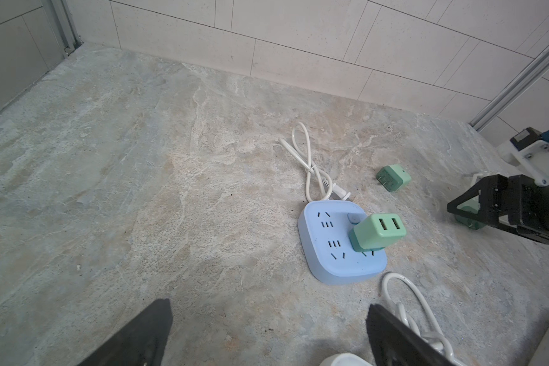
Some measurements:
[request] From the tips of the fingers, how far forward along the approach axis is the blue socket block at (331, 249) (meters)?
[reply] ~0.129 m
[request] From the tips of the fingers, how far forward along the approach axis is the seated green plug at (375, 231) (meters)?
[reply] ~0.117 m
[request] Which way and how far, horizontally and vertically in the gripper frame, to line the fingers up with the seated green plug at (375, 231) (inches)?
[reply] right: 4.5 in, down: 2.0 in
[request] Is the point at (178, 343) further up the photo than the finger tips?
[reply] no
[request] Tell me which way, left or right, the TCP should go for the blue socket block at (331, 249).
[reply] right
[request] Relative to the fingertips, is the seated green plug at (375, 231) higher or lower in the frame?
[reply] higher
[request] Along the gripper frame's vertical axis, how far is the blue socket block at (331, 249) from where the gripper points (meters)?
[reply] down: 0.083 m
